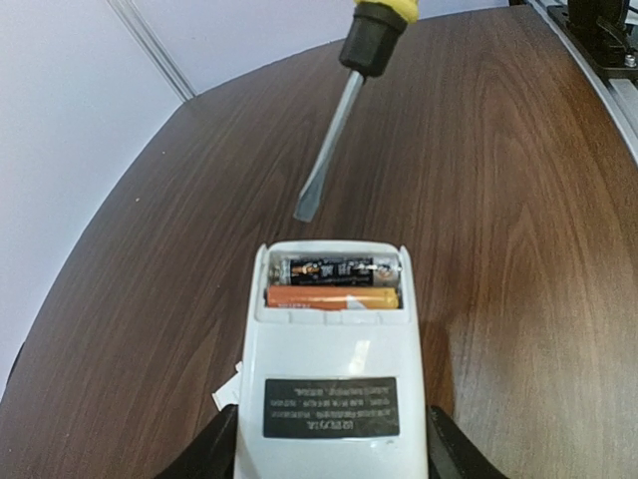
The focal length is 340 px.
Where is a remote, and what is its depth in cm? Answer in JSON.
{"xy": [334, 379], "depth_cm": 8.9}
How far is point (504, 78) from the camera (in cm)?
24.5
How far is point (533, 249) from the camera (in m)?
0.151
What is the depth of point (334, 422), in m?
0.081
